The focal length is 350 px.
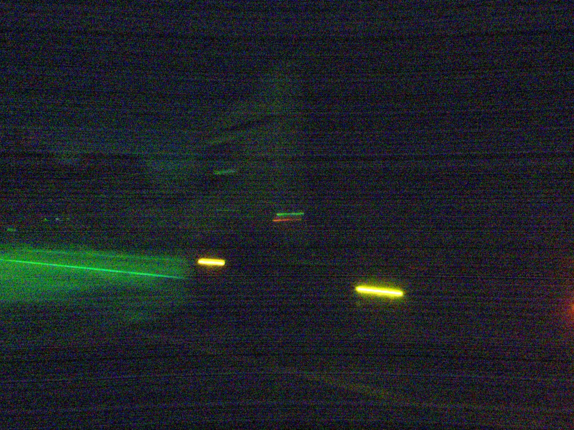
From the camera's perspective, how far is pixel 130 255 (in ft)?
55.8

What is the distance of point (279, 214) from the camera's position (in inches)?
200

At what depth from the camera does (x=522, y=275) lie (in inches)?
150

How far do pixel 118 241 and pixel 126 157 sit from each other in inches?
623

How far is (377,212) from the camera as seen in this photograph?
4137 mm

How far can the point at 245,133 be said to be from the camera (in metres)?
5.50

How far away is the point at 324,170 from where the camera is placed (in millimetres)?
4669

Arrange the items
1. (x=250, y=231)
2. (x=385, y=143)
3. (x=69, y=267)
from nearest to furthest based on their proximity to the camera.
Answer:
(x=385, y=143) → (x=250, y=231) → (x=69, y=267)

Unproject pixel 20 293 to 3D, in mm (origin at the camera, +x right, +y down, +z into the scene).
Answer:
(-5646, 1606, 7724)

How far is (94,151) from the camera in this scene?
101 feet

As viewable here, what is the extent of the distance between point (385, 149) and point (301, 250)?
1661mm

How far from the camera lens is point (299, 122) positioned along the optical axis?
494cm

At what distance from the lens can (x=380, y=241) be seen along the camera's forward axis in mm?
4053

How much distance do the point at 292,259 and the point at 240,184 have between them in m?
1.48

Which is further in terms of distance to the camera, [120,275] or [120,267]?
[120,267]

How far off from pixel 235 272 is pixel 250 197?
1.15m

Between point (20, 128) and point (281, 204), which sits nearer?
point (281, 204)

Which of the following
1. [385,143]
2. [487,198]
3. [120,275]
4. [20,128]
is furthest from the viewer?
[20,128]

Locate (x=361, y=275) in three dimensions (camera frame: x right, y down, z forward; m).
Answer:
(0.90, 0.70, 4.19)

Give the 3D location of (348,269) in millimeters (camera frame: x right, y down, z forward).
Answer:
(768, 654, 4362)

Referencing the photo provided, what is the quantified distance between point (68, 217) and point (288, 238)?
22898 mm

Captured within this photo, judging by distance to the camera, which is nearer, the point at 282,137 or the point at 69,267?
the point at 282,137

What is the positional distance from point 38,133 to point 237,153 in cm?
4061
